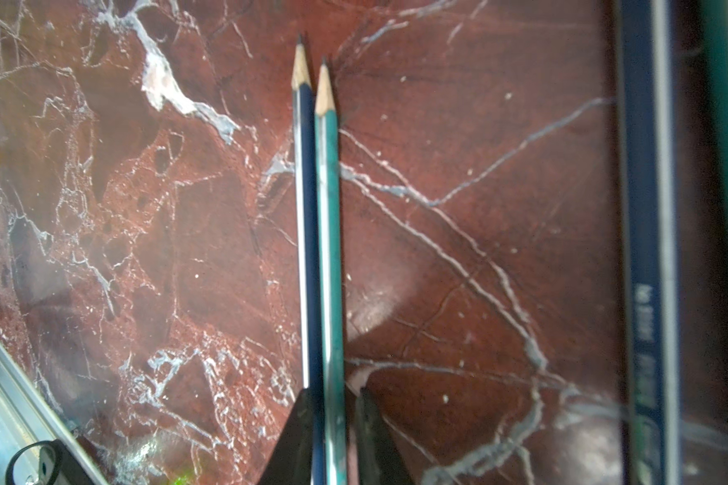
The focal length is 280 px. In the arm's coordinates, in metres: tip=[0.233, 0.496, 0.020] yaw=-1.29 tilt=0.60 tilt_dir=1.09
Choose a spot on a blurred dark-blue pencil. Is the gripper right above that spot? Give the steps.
Blurred dark-blue pencil: at (647, 214)
Going straight down, the gripper lands at: (336, 401)
Error right in the image: about 0.072 m
Error up in the image: about 0.059 m
Image right, in the arm's axes = (cos(yaw), sin(yaw)) = (cos(-1.29), sin(-1.29)) = (0.277, -0.961)
Image up, in the arm's axes = (-sin(yaw), cos(yaw)) = (0.961, 0.277)
Move = error right * image right + error up * image up = 0.072 * (0.277, -0.961) + 0.059 * (0.961, 0.277) = (0.077, -0.053) m
Target = tip + move = (0.233, 0.496) + (0.077, -0.053) = (0.310, 0.443) m
Length of the move = sqrt(0.077^2 + (-0.053)^2) = 0.093 m
Lined up (within 0.02 m)? 0.093 >= 0.02, so no
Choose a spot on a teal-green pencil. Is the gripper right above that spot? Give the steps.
Teal-green pencil: at (328, 214)
Going straight down, the gripper lands at: (336, 401)
Error right in the image: about -0.003 m
Error up in the image: about 0.060 m
Image right, in the arm's axes = (cos(yaw), sin(yaw)) = (cos(-1.29), sin(-1.29)) = (0.277, -0.961)
Image up, in the arm's axes = (-sin(yaw), cos(yaw)) = (0.961, 0.277)
Move = error right * image right + error up * image up = -0.003 * (0.277, -0.961) + 0.060 * (0.961, 0.277) = (0.057, 0.020) m
Target = tip + move = (0.233, 0.496) + (0.057, 0.020) = (0.290, 0.516) m
Length of the move = sqrt(0.057^2 + 0.020^2) = 0.060 m
Lined up (within 0.02 m)? 0.060 >= 0.02, so no
